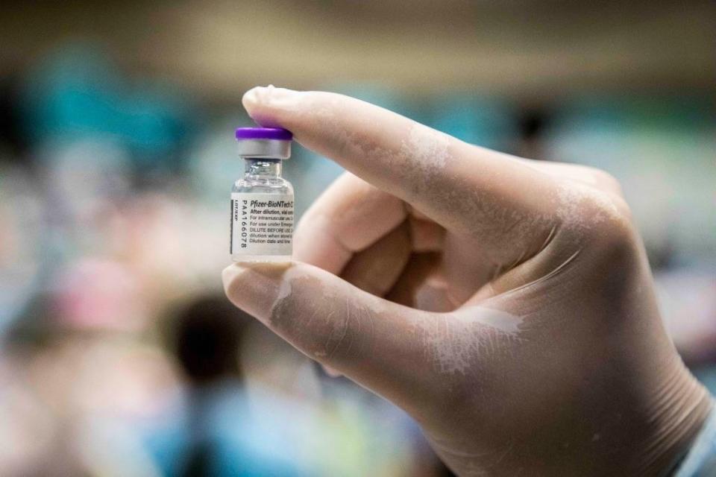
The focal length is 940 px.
Would you say the vaccine vial at <262, 197> lies more than 20 centimetres from where the camera is?
(A) No (B) Yes
B
At what distance from the camera does the purple vial cap appear?
(A) 25.0 centimetres (B) 49.3 centimetres
A
Estimate the distance from the camera to point <514, 384>.
(A) 38.7 centimetres (B) 26.0 centimetres
B
Length of the straight line joining the vaccine vial at <262, 197> and point <358, 263>?
(A) 8.7 centimetres (B) 16.7 centimetres
A
Kindly provide the distance between the purple vial cap at <263, 133> and point <657, 408>.
(A) 13.7 centimetres (B) 28.6 centimetres
A
